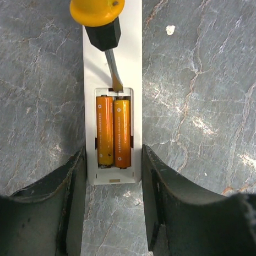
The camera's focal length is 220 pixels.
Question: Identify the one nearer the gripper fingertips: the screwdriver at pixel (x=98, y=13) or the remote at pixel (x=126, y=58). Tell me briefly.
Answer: Closer one's the remote.

